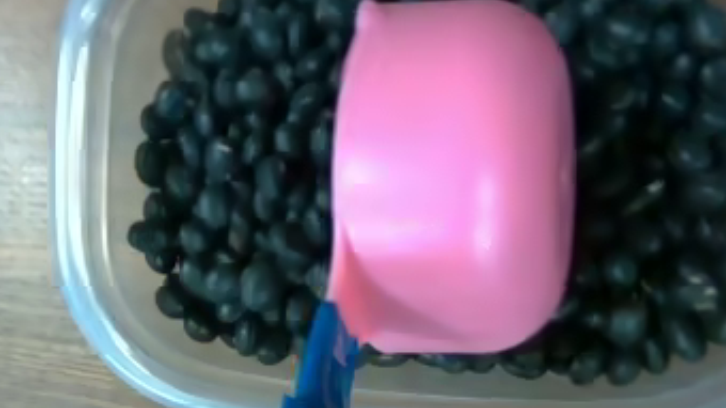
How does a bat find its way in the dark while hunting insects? Most insect-eating bats use echolocation, making high-pitched calls and listening for the echoes.
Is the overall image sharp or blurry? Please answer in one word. Blurry
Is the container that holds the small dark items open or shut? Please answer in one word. Open
whether the pink scoop @ (460, 178) is farther from the viewer than the surface at (216, 45)
Yes or no? No
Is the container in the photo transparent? Yes, it is transparent.
